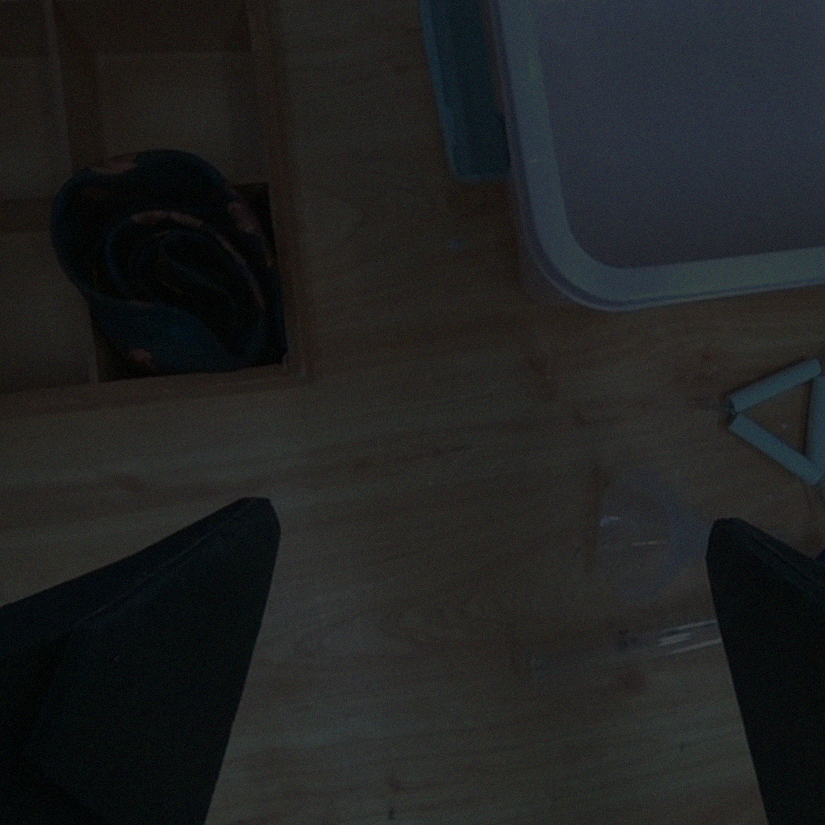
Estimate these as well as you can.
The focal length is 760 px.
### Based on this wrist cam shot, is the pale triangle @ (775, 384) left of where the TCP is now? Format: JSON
{"answer": false}

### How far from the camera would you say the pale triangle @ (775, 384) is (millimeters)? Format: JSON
{"answer_mm": 404}

